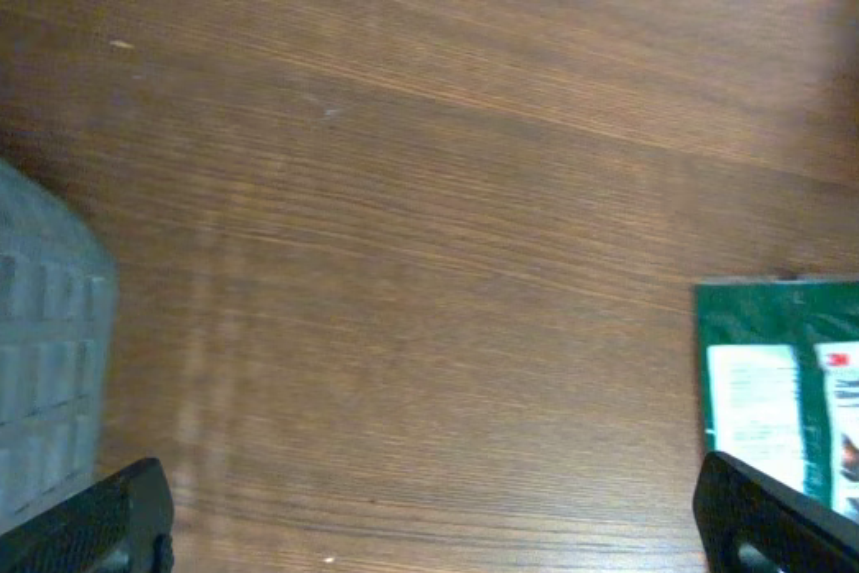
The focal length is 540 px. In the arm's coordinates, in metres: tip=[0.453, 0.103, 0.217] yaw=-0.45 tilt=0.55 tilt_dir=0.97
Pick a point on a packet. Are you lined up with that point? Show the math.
Packet: at (799, 337)
Going straight down, the gripper lands at: (399, 384)
Gap right in the image ≈ 0.260 m
Gap up in the image ≈ 0.032 m
Image right, in the arm's axes = (cos(yaw), sin(yaw)) = (cos(-0.45), sin(-0.45)) = (0.900, -0.435)
Image up, in the arm's axes = (-sin(yaw), cos(yaw)) = (0.435, 0.900)
Move = gap right * image right + gap up * image up = 0.260 * (0.900, -0.435) + 0.032 * (0.435, 0.900) = (0.248, -0.084) m
Target = tip + move = (0.453, 0.103) + (0.248, -0.084) = (0.701, 0.019) m
Distance to move = sqrt(0.248^2 + (-0.084)^2) = 0.262 m
Lined up (within 0.02 m)? 0.262 >= 0.02, so no
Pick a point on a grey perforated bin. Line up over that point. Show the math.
Grey perforated bin: at (13, 281)
Going straight down, the gripper lands at: (399, 384)
Gap right in the image ≈ -0.153 m
Gap up in the image ≈ 0.047 m
Image right, in the arm's axes = (cos(yaw), sin(yaw)) = (cos(-0.45), sin(-0.45)) = (0.900, -0.435)
Image up, in the arm's axes = (-sin(yaw), cos(yaw)) = (0.435, 0.900)
Move = gap right * image right + gap up * image up = -0.153 * (0.900, -0.435) + 0.047 * (0.435, 0.900) = (-0.117, 0.109) m
Target = tip + move = (0.453, 0.103) + (-0.117, 0.109) = (0.336, 0.212) m
Distance to move = sqrt((-0.117)^2 + 0.109^2) = 0.160 m
Lined up to begin with (within 0.02 m)? 0.160 >= 0.02, so no
